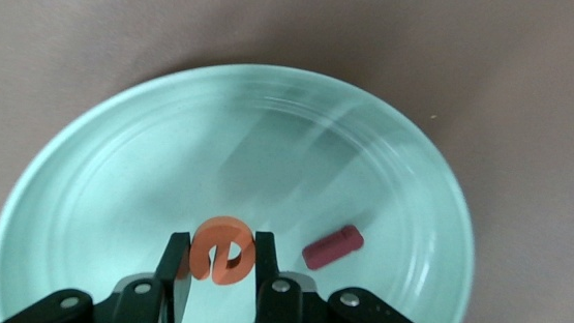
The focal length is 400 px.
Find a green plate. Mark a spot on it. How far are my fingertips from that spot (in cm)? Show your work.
Where the fingertips would meet: at (221, 255), depth: about 16.4 cm
Green plate: at (292, 151), depth: about 16.9 cm
Forward = object depth - fingertip depth = 16.9 - 16.4 = 0.5 cm
Right of the fingertips: about 3.0 cm
Down from the fingertips: about -4.2 cm
Distance = sqrt(forward^2 + right^2 + down^2) = sqrt(0.5^2 + 3.0^2 + (-4.2)^2) = 5.2 cm
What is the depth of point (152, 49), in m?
0.160
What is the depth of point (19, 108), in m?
0.162
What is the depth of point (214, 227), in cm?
14.9
